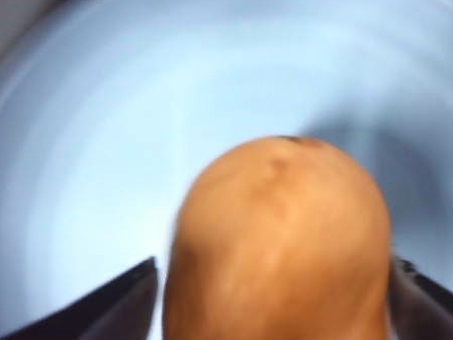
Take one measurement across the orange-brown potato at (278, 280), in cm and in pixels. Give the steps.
True span ≈ 4.9 cm
Edge pixels: (167, 280), (386, 280)
Span in the image = 386 - 167 = 219 px
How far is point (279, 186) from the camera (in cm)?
9.7
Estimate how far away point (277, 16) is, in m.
0.14
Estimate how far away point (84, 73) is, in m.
0.15
